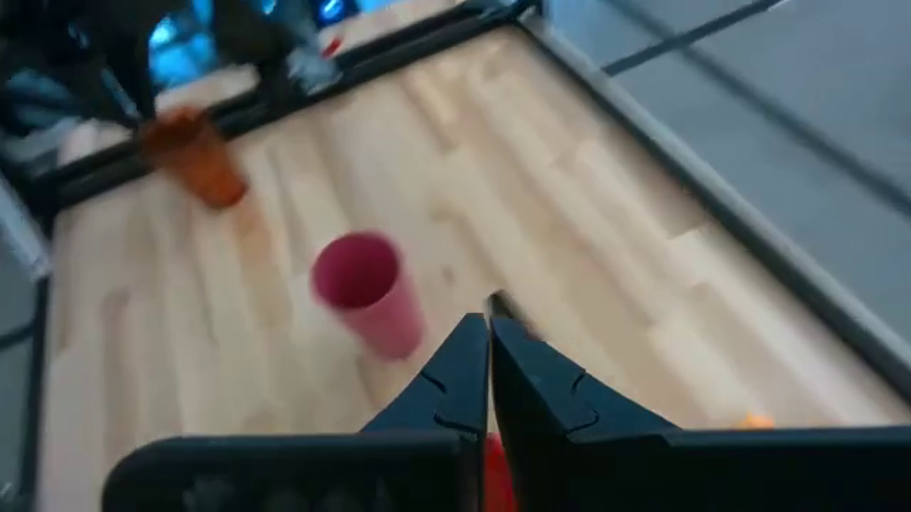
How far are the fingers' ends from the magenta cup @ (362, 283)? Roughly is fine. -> about 33 cm
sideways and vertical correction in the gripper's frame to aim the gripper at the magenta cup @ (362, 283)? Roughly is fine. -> 9 cm to the left, 12 cm down
